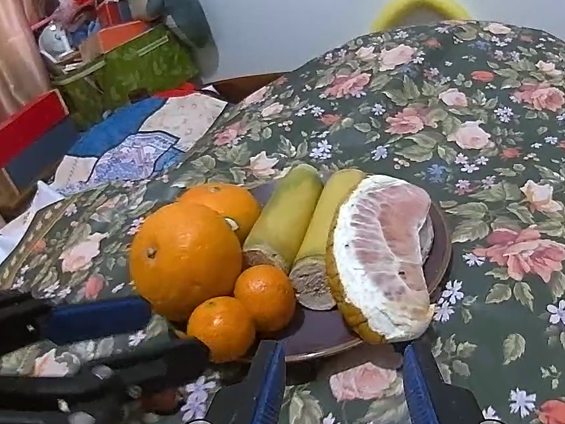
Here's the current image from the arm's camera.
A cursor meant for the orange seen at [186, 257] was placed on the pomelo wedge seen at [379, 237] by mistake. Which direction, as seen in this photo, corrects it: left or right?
left
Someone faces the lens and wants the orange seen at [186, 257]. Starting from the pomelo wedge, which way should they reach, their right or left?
right
